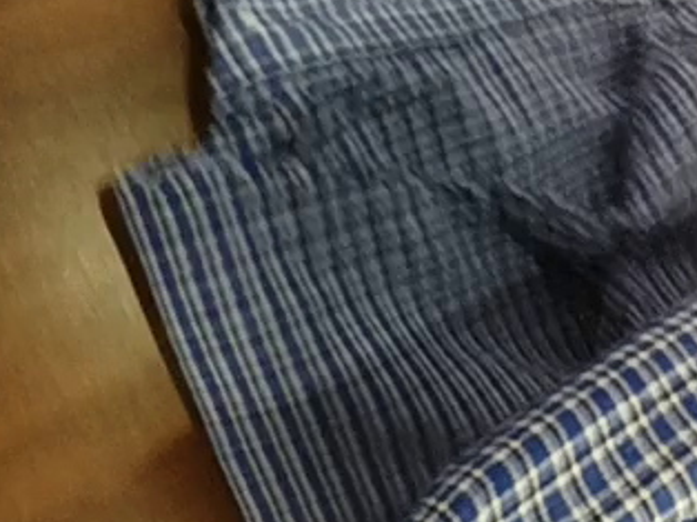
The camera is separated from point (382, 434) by 19 centimetres.
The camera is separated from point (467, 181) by 20 centimetres.
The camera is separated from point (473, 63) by 20 centimetres.
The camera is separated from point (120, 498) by 17 centimetres.
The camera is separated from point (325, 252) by 19 centimetres.
